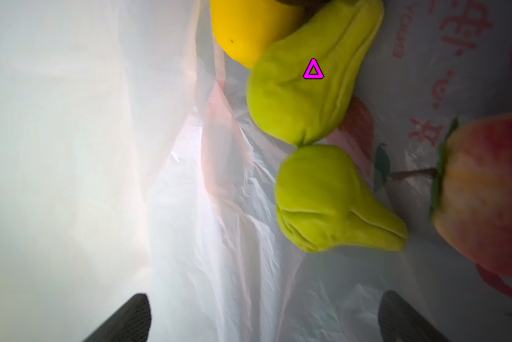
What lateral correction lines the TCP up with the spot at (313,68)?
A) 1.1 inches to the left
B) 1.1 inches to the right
B
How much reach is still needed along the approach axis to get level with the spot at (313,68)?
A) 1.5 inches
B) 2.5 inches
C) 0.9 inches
B
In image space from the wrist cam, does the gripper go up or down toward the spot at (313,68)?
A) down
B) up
B
